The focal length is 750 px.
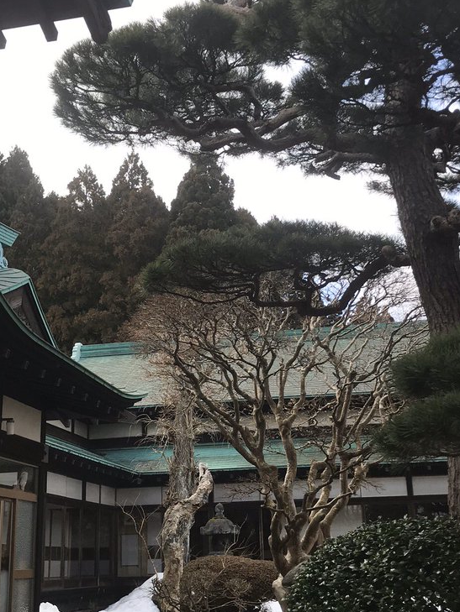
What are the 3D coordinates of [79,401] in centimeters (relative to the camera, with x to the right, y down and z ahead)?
(-217, 138, 1063)

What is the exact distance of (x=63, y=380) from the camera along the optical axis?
9.61 meters

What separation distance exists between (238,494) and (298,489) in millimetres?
1440

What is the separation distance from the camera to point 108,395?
10.6 m

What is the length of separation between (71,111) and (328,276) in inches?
120

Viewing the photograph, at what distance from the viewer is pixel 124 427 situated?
19.7 m

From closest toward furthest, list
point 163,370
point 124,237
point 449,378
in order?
1. point 449,378
2. point 163,370
3. point 124,237

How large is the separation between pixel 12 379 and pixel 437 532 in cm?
597

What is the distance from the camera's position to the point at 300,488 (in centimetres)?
1756

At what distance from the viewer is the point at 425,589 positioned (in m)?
4.52

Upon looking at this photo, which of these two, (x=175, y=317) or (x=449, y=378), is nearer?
(x=449, y=378)

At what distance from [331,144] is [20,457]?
5.63 meters

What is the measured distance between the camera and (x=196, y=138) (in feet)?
24.4

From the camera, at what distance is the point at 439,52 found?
18.2ft

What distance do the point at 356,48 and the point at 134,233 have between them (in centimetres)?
2403

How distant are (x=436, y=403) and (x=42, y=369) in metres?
5.89

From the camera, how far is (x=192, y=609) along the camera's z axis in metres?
9.00

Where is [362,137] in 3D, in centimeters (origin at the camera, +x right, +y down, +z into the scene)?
(108, -139, 624)

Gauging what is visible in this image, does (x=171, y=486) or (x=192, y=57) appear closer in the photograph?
(x=192, y=57)

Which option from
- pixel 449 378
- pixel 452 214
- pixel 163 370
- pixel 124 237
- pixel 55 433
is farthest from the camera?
pixel 124 237

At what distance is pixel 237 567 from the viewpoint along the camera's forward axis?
13334mm

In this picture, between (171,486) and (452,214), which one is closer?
(452,214)

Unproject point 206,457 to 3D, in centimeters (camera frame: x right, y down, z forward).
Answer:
(-60, 379, 1863)
